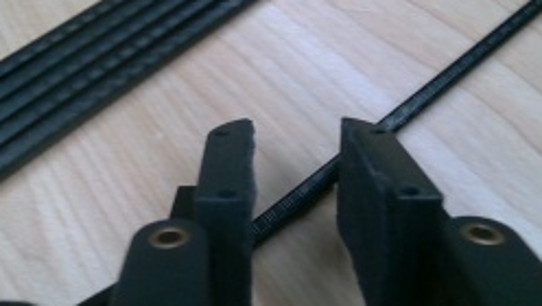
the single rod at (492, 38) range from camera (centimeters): 13
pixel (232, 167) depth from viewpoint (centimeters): 8
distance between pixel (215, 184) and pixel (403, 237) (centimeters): 3
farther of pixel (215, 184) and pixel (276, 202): pixel (276, 202)
